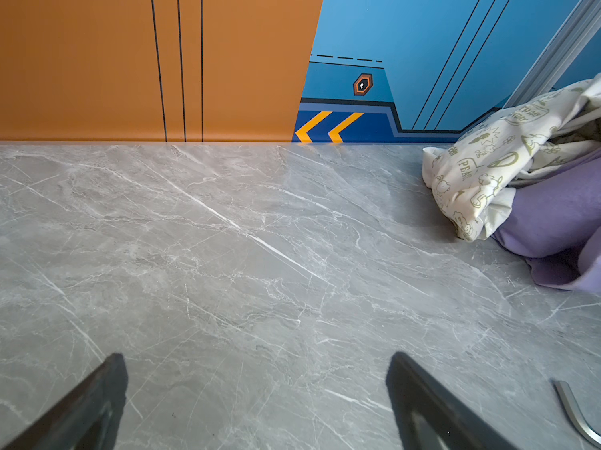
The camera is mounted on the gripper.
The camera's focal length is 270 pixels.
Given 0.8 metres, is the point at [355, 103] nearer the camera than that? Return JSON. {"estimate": true}
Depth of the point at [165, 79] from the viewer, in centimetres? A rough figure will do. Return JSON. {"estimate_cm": 43}
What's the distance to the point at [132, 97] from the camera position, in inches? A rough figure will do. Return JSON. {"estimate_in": 17}
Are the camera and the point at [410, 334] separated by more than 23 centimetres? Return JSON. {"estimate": true}
